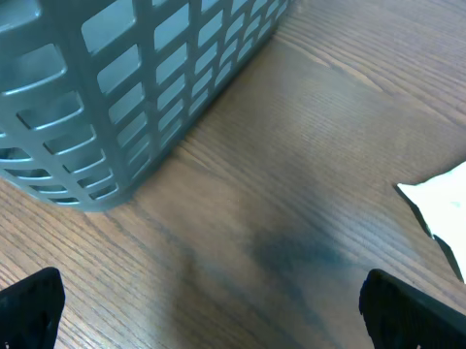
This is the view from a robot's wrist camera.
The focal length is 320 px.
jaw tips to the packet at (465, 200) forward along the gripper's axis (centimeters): 14
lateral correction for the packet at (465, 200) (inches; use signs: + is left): -8
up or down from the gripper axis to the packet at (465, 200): down
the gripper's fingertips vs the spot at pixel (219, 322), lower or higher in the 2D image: higher
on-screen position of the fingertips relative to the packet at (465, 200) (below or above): below
